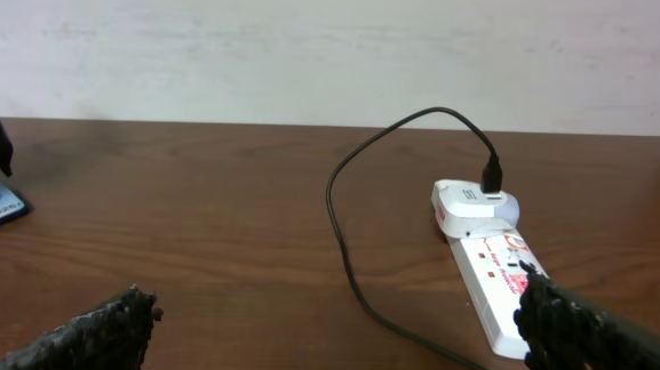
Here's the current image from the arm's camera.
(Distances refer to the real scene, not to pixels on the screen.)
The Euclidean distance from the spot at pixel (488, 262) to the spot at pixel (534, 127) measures 380 millimetres.
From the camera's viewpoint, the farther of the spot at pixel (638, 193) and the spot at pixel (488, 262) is the spot at pixel (638, 193).
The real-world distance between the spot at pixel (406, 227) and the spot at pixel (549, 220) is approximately 158 millimetres.
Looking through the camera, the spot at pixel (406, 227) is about 386 millimetres away.
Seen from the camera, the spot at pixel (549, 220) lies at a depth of 400 millimetres.
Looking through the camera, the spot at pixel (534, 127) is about 598 millimetres away.
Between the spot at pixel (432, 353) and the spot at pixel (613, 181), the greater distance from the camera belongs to the spot at pixel (613, 181).
